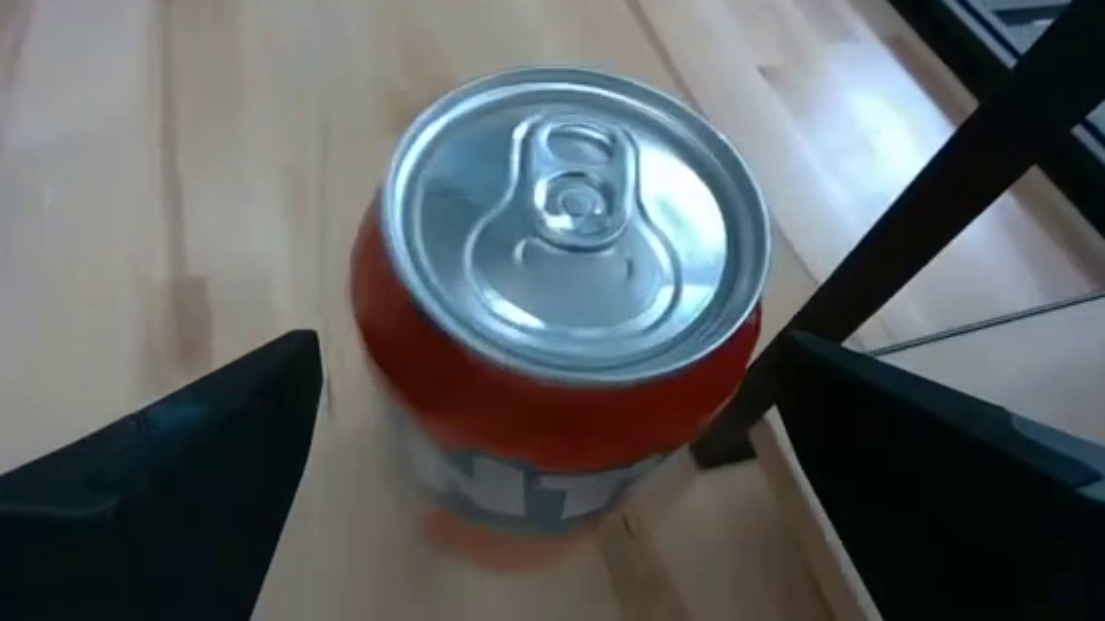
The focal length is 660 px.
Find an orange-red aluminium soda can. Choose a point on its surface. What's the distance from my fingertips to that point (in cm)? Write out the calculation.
Where the fingertips would meet: pixel (565, 365), depth ≈ 10.9 cm
Orange-red aluminium soda can: pixel (559, 252), depth ≈ 8.7 cm
Ahead = object depth - fingertip depth = 8.7 - 10.9 = -2.2 cm
Right of the fingertips ≈ -0.3 cm
Down from the fingertips ≈ -1.9 cm
Distance = sqrt(ahead^2 + right^2 + down^2) = sqrt((-2.2)^2 + (-0.3)^2 + (-1.9)^2) = 2.9 cm
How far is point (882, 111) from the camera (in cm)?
28.8
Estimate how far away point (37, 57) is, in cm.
26.4
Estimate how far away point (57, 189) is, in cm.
22.9
